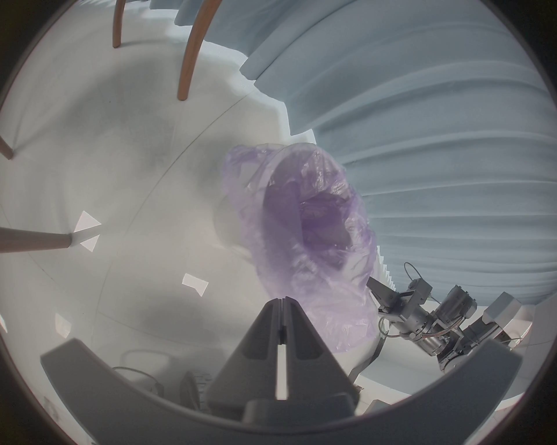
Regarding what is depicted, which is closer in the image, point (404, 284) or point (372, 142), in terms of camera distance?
point (372, 142)

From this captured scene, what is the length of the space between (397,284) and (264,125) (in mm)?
2270

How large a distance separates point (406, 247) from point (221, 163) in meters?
1.173

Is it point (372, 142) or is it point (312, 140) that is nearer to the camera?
point (372, 142)

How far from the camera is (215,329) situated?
33.5cm

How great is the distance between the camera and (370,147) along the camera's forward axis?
16.01 inches

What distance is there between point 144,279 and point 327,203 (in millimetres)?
411

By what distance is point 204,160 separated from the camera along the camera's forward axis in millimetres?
328

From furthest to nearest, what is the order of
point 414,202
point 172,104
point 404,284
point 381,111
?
point 404,284 > point 414,202 > point 381,111 > point 172,104

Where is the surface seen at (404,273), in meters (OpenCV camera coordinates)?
(1.259, 0.504, 1.182)

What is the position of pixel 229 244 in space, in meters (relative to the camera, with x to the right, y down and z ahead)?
(-0.127, 0.056, 0.372)

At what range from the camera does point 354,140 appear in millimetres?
437

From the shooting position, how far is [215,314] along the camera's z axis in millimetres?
339

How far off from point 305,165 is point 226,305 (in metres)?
0.385

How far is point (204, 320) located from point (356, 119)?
0.752 metres

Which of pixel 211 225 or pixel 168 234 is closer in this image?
pixel 168 234

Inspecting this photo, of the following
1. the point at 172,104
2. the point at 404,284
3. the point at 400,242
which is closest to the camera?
the point at 172,104

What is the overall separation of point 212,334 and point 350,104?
708mm

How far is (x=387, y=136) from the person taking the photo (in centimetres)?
35.5

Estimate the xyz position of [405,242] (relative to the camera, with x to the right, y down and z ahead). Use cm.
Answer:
(82.2, 12.7, 79.0)

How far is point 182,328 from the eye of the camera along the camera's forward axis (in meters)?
0.282

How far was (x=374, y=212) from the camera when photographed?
677 mm

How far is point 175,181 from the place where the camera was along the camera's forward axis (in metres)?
0.290
